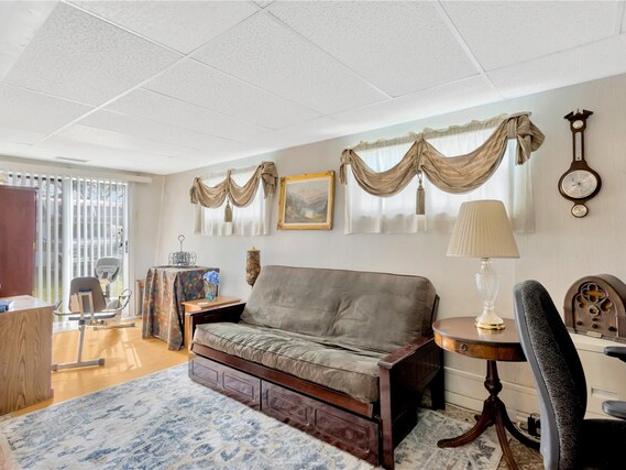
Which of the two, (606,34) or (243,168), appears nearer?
(606,34)

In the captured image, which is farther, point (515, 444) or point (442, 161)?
point (442, 161)

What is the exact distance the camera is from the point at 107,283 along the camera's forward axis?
16.0 feet

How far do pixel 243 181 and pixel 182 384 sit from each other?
236cm

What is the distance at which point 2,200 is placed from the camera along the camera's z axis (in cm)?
379

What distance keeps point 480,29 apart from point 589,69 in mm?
919

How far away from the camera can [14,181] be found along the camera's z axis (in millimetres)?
4435

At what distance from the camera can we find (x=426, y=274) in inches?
108

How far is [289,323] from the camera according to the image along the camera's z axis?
3113 mm

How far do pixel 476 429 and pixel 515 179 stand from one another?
167 centimetres

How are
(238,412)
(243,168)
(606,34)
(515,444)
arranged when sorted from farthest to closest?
(243,168) → (238,412) → (515,444) → (606,34)

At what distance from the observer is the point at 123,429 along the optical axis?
2323 millimetres

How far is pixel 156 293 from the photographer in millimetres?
4412

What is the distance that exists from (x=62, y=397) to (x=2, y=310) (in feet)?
2.69

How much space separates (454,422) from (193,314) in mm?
2320

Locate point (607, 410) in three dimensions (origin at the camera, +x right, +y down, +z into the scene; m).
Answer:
(0.90, 0.54, 1.00)

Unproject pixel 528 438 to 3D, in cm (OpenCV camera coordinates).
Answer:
(133, 126, 203)

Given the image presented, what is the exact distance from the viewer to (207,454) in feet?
6.72

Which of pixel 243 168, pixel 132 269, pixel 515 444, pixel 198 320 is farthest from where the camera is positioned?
pixel 132 269

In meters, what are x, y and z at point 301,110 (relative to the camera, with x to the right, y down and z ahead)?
(-0.08, -0.98, 2.67)

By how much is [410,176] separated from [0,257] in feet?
14.2

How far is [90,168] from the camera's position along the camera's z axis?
5.03 meters

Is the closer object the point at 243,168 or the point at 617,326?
the point at 617,326
